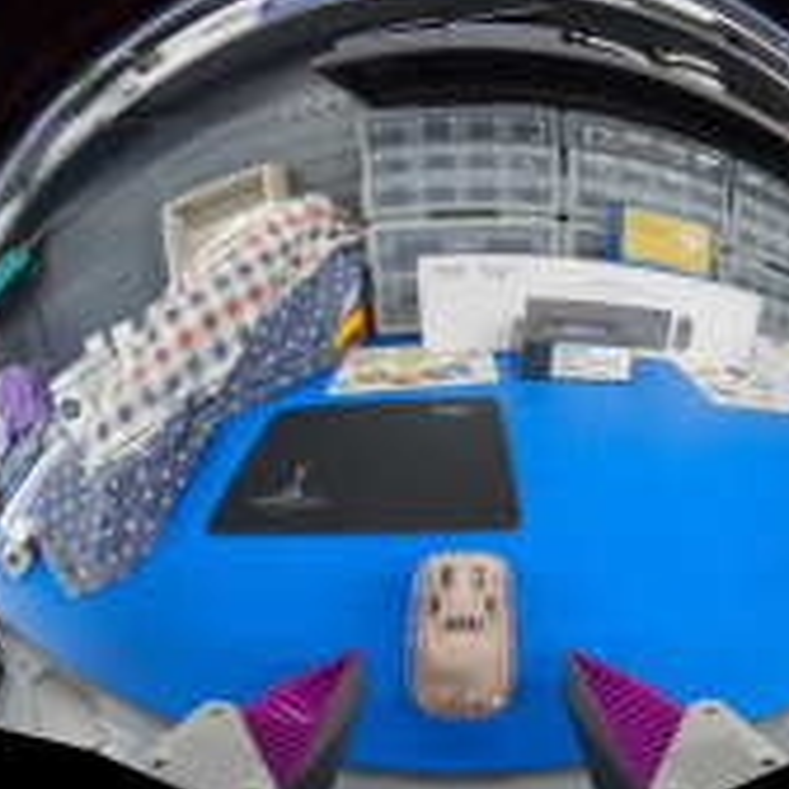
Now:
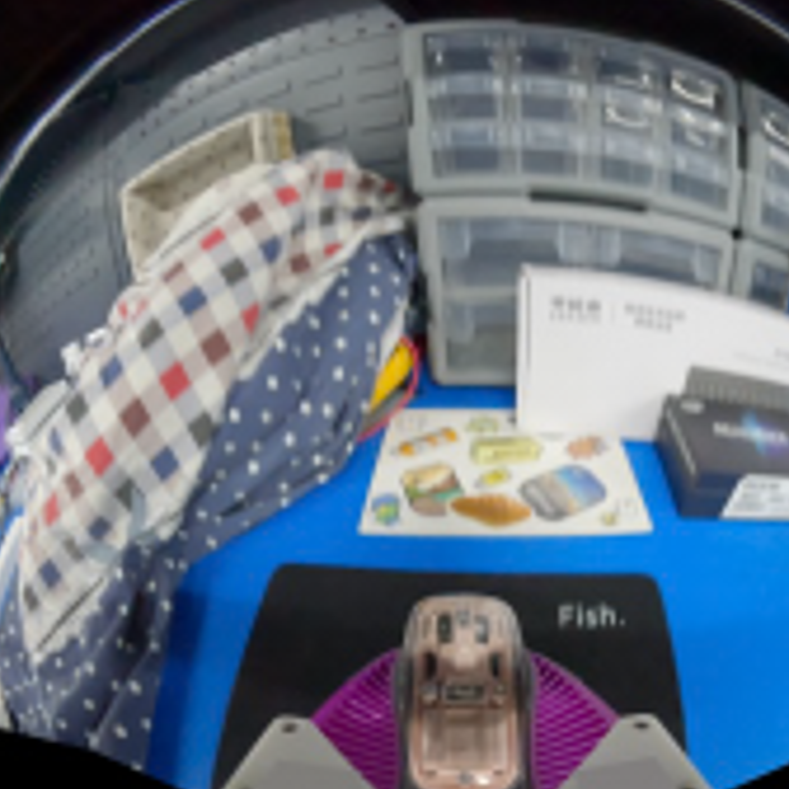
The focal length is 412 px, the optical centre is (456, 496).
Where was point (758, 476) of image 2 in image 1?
[567, 344]
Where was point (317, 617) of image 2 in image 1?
[300, 424]
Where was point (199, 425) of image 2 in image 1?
[243, 332]
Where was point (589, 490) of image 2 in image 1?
[463, 369]
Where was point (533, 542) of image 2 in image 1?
[425, 389]
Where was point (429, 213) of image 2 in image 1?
[372, 231]
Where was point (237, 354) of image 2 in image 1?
[265, 300]
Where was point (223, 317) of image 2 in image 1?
[260, 279]
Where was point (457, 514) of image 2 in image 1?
[383, 383]
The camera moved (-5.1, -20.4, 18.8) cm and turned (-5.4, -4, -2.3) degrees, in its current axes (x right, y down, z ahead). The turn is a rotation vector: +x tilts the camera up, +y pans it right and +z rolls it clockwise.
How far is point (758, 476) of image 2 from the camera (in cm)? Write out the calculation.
In image 1: (567, 344)
Lens distortion: too large to triangulate
Estimated depth ≈ 24.1 cm
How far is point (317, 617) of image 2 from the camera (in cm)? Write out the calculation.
In image 1: (300, 424)
Lens distortion: too large to triangulate
Estimated depth ≈ 24.3 cm
